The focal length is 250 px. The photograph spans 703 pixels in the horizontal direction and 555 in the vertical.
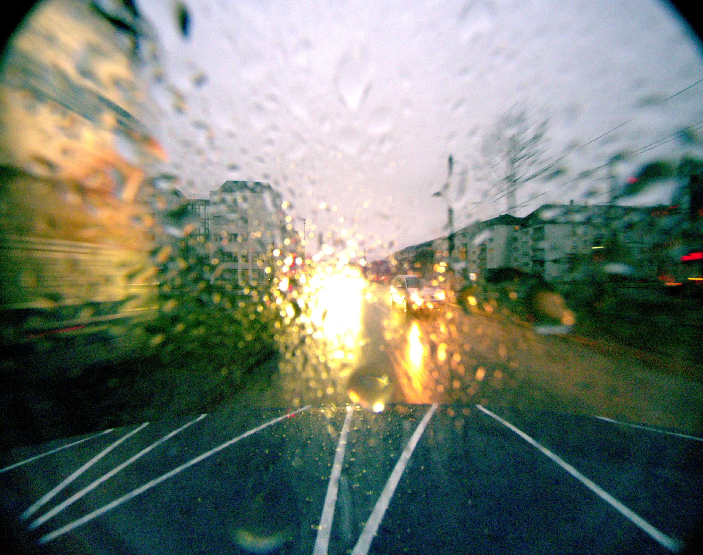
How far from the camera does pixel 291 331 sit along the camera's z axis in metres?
7.32

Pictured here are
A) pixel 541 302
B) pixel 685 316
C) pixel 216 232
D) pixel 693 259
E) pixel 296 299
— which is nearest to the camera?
pixel 685 316

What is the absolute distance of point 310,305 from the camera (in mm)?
14172

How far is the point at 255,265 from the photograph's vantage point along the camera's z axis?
50088 mm

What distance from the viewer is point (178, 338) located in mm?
5829

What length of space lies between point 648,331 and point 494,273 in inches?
2916

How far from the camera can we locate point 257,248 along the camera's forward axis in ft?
164

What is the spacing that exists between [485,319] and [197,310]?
1184 centimetres

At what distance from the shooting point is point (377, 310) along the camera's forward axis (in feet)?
39.5

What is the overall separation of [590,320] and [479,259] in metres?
68.4

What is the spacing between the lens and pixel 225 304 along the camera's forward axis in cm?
1384

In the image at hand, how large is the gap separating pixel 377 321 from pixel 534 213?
247 ft

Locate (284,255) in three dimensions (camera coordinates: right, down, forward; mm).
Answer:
(-15628, -5563, 56138)

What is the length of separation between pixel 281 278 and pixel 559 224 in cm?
6509

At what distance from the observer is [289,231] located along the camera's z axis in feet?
221

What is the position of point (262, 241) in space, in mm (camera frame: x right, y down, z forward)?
(-18232, -7966, 50110)

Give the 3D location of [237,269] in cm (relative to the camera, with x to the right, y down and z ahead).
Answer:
(-2344, -216, 5014)

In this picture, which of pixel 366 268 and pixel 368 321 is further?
pixel 366 268

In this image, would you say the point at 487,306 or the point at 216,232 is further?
the point at 216,232

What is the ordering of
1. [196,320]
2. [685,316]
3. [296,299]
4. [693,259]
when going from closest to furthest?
1. [685,316]
2. [196,320]
3. [296,299]
4. [693,259]

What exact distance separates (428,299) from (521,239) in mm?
67210

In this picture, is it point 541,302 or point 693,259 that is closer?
point 541,302

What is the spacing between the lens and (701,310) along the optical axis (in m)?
1.84
